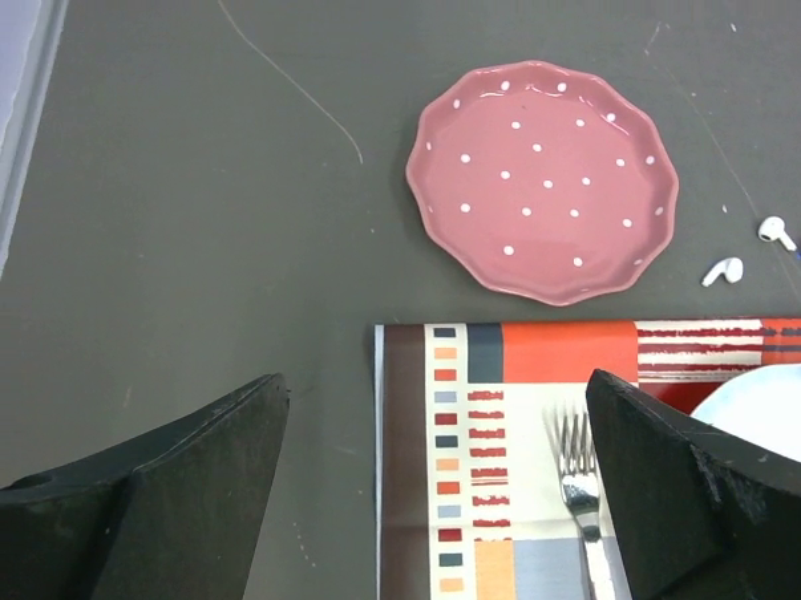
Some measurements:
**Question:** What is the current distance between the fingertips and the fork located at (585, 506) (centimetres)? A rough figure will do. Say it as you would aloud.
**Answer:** Twenty-two centimetres

